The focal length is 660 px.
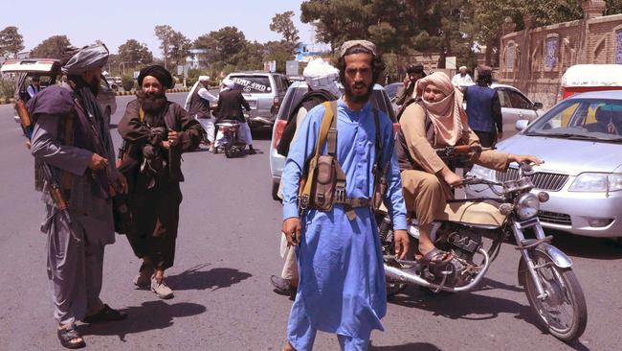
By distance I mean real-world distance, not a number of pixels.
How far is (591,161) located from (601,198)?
0.41 meters

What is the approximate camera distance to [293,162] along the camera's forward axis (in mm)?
3291

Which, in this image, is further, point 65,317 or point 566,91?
point 566,91

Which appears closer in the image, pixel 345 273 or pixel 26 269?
pixel 345 273

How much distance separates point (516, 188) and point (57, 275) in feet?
9.73

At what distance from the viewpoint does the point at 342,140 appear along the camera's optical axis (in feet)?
10.8

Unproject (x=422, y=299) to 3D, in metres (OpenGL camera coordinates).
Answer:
(0.86, -0.96, -5.16)

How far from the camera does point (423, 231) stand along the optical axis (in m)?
4.68

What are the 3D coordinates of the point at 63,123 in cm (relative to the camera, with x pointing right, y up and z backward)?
(-151, 32, -407)

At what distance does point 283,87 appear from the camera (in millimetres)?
18812

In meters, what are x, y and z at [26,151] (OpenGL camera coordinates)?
(-6.59, 0.57, -15.39)

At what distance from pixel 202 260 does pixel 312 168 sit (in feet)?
10.6

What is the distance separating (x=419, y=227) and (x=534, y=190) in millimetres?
2394

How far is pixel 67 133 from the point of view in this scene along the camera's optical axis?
4082 millimetres

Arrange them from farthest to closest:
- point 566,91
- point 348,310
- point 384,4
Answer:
point 384,4 > point 566,91 > point 348,310

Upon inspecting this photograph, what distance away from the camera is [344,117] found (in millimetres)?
3314

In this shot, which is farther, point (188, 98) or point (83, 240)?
point (188, 98)

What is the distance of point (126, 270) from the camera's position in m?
5.85

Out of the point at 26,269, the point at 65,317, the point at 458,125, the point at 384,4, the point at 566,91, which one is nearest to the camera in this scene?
the point at 65,317

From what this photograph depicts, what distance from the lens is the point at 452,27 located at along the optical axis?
158ft

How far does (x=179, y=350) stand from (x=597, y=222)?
4.15 meters

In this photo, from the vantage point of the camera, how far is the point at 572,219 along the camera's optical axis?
6.29m

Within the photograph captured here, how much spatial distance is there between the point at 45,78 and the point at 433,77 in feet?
75.6
